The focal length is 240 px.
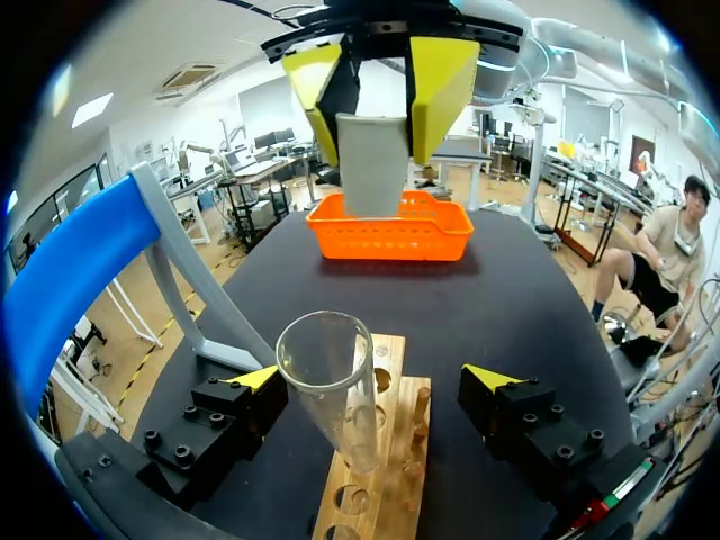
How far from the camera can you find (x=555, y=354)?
243 mm

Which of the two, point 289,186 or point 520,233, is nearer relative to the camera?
point 520,233

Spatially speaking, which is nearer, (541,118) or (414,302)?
(414,302)

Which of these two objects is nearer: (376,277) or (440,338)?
(440,338)

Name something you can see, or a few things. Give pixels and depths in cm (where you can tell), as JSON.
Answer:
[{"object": "grey stopper", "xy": [371, 162]}, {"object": "clear test tube", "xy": [329, 384]}, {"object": "wooden rack", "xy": [388, 484], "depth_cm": 14.8}]

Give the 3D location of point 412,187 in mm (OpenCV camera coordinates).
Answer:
(303, -704, 1677)

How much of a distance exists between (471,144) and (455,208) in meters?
4.69

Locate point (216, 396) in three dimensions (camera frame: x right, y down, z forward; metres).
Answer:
(-0.058, 0.043, 0.068)

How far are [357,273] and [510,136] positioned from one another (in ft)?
17.08

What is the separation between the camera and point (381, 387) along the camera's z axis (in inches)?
6.54

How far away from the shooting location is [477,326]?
11.85 inches

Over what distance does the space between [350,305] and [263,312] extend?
0.14 meters

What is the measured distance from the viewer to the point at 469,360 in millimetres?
261

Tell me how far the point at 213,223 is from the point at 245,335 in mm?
3754

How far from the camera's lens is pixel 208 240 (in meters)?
2.45

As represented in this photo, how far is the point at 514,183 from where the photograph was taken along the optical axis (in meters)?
3.48

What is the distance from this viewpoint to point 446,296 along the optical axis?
35.3cm

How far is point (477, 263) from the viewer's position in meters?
0.41
